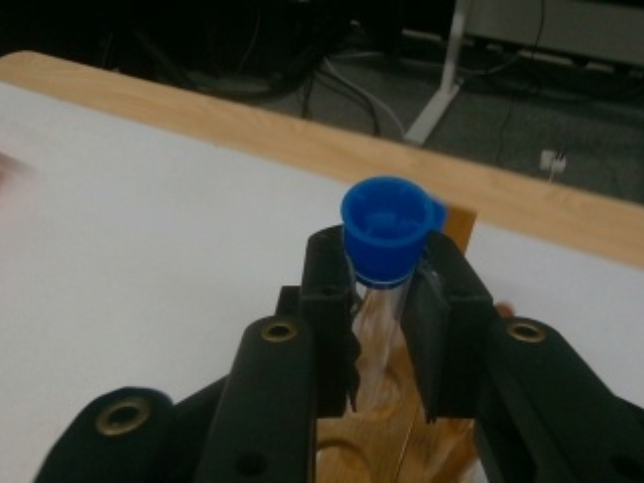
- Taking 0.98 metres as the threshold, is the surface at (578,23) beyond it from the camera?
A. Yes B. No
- A
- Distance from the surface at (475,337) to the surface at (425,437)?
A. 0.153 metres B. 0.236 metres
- A
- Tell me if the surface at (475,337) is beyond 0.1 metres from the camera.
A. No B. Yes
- A
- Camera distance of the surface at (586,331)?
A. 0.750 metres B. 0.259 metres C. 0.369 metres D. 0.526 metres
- B
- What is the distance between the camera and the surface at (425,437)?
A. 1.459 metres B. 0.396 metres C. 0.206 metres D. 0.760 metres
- C
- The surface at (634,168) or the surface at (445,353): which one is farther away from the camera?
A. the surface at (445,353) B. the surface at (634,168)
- B
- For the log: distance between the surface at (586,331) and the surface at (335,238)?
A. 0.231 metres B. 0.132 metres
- A
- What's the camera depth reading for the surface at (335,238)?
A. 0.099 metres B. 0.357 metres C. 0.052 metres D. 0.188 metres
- A
